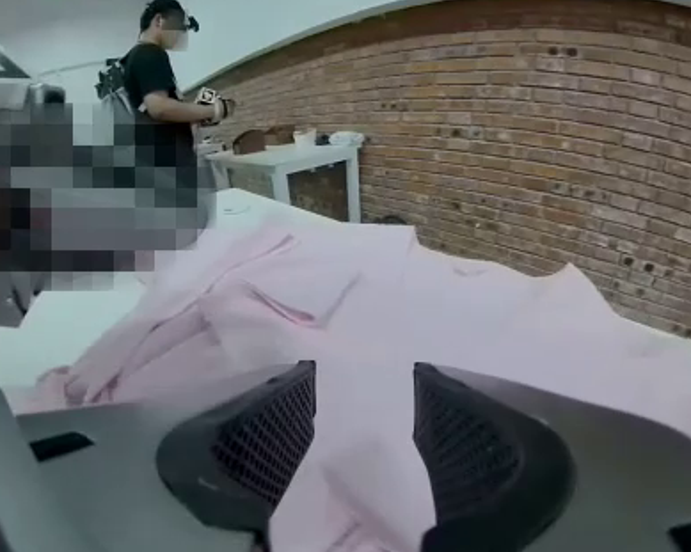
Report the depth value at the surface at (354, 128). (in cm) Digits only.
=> 137.1
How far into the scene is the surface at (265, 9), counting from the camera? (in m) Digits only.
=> 1.184
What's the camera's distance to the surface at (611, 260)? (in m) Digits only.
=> 0.810
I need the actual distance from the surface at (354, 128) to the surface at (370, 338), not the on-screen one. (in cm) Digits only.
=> 146.0
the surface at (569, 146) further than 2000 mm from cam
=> No
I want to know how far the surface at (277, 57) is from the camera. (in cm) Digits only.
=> 147.9
